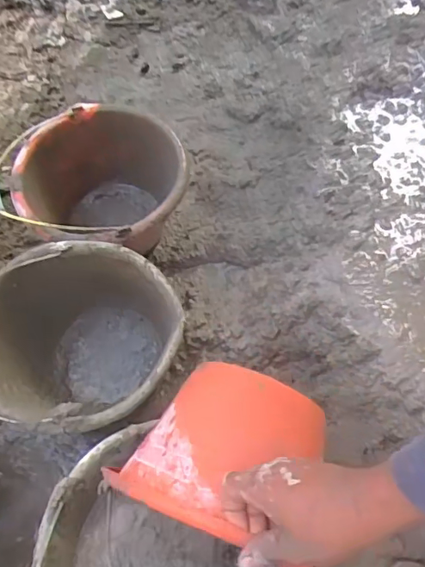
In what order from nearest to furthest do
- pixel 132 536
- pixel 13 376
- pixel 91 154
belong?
pixel 132 536, pixel 13 376, pixel 91 154

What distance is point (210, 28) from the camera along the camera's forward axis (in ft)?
4.541

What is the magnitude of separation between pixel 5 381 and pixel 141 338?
0.262m

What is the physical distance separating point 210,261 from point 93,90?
56.9 centimetres

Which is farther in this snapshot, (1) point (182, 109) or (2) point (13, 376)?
(1) point (182, 109)

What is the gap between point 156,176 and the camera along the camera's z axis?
3.478 ft

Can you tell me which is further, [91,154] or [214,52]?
[214,52]

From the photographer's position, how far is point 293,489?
385mm

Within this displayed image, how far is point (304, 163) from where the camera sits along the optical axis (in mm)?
974

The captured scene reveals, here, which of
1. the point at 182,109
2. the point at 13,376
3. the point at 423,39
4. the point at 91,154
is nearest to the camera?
the point at 13,376

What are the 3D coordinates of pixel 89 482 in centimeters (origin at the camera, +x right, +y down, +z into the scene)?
(-16.0, 25.9, 65.7)

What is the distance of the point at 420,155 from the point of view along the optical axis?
0.978 meters

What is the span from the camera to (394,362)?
2.448ft

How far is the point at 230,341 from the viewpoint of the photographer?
0.883 m

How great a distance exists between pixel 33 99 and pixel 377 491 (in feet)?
3.771

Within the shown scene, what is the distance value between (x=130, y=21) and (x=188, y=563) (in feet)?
4.194

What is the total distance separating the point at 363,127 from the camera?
3.320 ft

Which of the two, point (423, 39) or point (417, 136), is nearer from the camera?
point (417, 136)

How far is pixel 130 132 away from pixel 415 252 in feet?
1.813

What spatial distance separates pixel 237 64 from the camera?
1.332 metres

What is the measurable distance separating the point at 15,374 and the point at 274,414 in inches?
17.85

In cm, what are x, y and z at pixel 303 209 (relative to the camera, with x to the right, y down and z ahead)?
(16.6, -13.4, 94.4)

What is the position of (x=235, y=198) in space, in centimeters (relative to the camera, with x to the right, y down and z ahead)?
(4.7, -17.6, 107.3)
